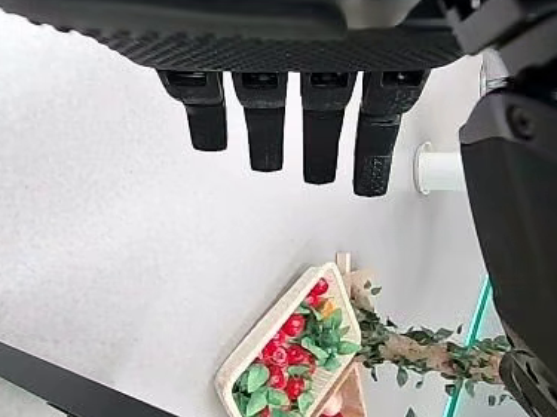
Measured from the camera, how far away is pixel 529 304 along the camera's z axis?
0.079 meters

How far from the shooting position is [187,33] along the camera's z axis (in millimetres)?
68

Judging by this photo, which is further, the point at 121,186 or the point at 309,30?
the point at 121,186

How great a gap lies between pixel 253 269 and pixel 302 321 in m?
0.204

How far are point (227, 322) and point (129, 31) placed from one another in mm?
959

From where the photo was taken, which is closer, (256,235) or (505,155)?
(505,155)

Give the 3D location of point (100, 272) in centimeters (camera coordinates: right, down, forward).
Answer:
(-28.2, 10.1, 73.0)

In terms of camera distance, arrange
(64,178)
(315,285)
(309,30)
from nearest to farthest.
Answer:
(309,30)
(64,178)
(315,285)

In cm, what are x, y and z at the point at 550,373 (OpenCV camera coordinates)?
(5.0, 3.0, 8.2)

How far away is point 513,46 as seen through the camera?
61 millimetres

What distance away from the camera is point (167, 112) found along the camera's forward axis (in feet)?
2.689

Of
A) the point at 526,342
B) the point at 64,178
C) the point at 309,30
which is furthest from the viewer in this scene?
the point at 64,178

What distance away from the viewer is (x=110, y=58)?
725 mm

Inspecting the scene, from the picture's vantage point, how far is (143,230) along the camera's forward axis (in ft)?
2.601

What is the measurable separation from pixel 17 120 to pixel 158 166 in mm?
240

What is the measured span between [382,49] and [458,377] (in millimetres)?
1288

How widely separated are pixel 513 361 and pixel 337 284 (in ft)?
3.737

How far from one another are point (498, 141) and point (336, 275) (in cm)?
117.3

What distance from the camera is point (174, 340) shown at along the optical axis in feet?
2.822

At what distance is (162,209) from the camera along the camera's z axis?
2.706 ft

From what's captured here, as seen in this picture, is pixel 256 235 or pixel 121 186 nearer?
pixel 121 186

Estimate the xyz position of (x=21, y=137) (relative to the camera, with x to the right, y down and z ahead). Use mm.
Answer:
(-346, -97, 624)

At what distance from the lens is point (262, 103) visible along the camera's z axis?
153 mm
